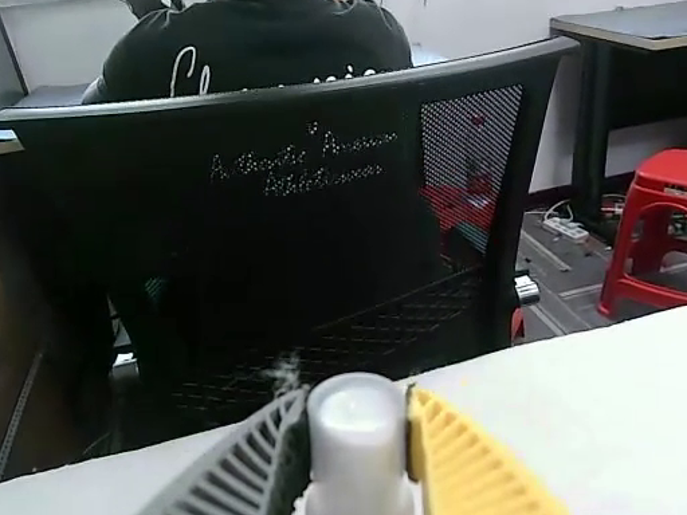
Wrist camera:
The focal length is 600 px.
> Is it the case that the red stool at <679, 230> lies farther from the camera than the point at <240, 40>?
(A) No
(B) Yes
B
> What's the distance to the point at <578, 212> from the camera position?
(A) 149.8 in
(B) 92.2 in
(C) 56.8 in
B
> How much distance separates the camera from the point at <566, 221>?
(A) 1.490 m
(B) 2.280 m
B
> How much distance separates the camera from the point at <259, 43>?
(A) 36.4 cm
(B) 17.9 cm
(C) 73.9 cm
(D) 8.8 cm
C
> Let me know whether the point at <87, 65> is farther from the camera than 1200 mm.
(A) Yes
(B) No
A
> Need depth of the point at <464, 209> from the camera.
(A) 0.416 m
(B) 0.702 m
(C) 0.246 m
B
